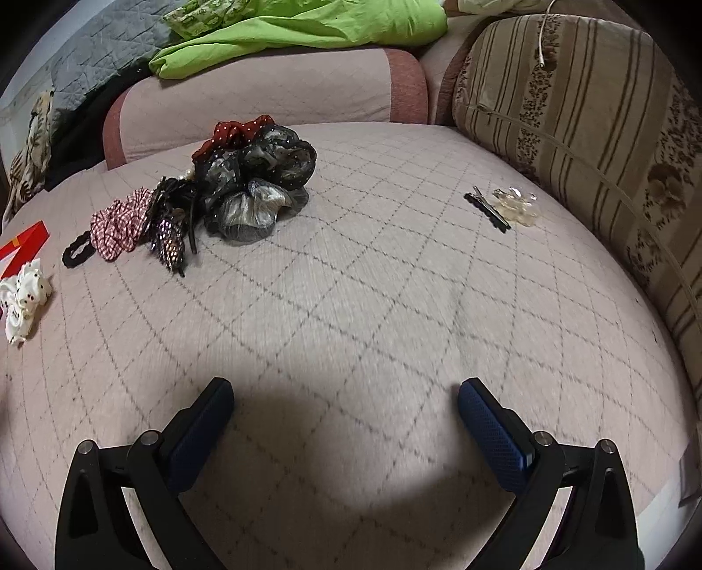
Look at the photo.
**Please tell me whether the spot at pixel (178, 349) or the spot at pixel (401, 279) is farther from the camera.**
the spot at pixel (401, 279)

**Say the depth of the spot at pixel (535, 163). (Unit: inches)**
approx. 12 inches

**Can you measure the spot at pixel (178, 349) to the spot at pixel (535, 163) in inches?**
approx. 19 inches

